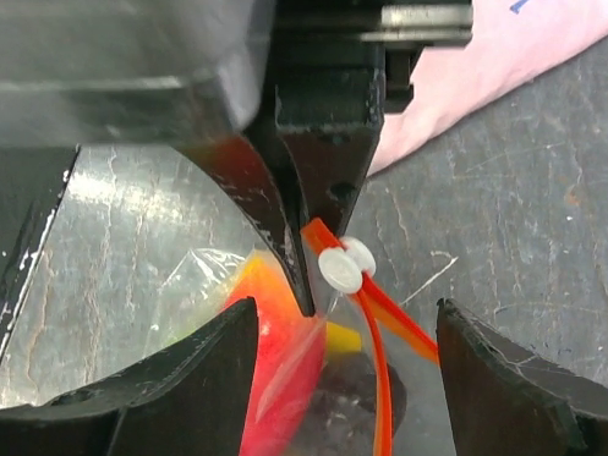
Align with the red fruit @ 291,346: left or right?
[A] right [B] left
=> [B] left
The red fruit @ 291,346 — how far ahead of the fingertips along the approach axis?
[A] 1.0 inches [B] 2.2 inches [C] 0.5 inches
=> [A] 1.0 inches
